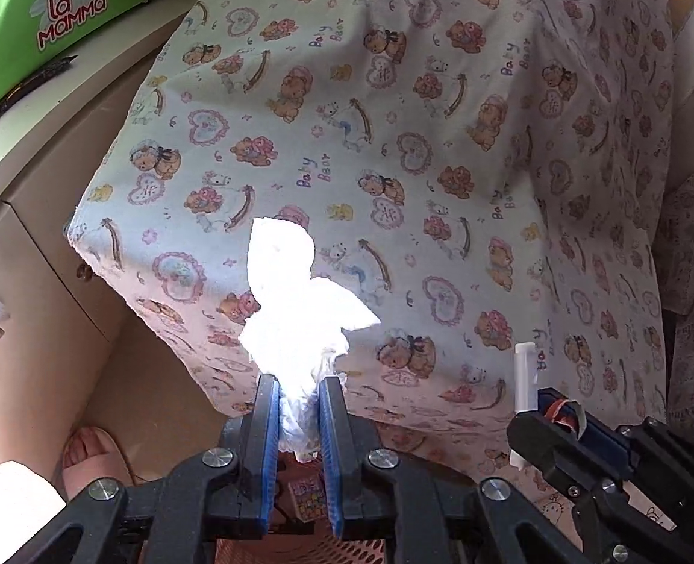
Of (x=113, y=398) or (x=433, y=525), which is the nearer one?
(x=433, y=525)

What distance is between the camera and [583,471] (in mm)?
102

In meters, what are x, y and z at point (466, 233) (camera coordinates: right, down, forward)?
(0.096, -0.039, 0.284)

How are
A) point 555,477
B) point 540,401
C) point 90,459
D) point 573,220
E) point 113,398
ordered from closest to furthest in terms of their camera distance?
point 555,477
point 540,401
point 573,220
point 90,459
point 113,398

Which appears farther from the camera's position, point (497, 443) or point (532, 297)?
point (497, 443)

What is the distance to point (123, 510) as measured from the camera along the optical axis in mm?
55

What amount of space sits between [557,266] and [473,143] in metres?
0.132

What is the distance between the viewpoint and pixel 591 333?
11.02 inches

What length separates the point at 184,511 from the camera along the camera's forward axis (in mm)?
56

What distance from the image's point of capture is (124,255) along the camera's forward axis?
19.1 centimetres

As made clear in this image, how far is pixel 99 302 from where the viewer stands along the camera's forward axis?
41.2cm

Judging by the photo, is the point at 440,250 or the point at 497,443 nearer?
the point at 440,250

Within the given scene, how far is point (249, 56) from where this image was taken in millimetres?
250

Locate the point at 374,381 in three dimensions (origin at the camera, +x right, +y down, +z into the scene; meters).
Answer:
(0.020, 0.068, 0.248)

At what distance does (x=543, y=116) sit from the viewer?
0.930 feet

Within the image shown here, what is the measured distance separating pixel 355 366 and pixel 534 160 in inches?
10.25

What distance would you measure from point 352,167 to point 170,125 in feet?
0.472

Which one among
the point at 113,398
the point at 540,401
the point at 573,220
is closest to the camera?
the point at 540,401

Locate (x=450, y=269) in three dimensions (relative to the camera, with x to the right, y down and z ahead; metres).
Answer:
(0.074, -0.009, 0.259)

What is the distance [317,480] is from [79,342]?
40.7 cm

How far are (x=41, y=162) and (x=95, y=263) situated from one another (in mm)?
135

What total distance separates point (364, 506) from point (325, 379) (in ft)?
0.166

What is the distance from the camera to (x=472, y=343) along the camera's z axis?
23.3 cm
